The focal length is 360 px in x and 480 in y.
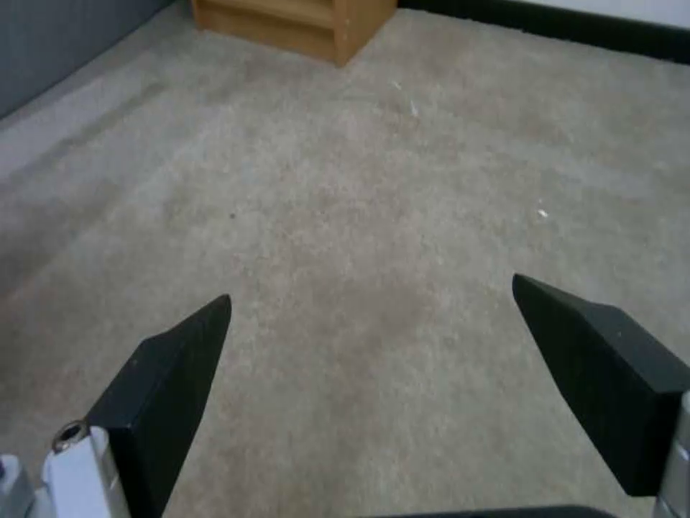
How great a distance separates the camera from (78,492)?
0.062 m

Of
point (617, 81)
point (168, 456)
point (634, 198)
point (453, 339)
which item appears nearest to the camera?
point (168, 456)

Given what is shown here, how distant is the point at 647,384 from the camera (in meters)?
0.074

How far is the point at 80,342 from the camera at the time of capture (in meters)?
0.366

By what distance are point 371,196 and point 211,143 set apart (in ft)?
0.899

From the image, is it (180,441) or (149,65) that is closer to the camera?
(180,441)

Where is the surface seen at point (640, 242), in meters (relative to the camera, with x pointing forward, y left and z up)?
(0.437, -0.368, 0.012)

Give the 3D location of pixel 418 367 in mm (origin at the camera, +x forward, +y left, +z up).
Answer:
(347, -72, -82)

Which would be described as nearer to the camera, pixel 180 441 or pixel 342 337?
pixel 180 441

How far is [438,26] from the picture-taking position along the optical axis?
836mm

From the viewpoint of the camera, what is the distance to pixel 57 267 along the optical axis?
425 millimetres

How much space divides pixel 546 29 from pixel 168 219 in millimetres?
832

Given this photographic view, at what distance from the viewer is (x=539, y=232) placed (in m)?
0.451

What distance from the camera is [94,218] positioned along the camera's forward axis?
18.64 inches

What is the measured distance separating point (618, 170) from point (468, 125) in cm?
22.2

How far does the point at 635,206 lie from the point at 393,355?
385mm

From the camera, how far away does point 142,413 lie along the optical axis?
0.251ft

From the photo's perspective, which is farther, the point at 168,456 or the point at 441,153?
the point at 441,153

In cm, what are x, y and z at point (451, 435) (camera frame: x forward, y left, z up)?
(30.9, -9.4, -11.8)

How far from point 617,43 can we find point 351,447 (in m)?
0.851

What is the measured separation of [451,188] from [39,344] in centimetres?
50.6

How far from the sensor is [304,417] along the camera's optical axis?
1.051 ft

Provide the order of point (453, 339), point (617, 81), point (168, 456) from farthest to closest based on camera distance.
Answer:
point (617, 81) > point (453, 339) > point (168, 456)
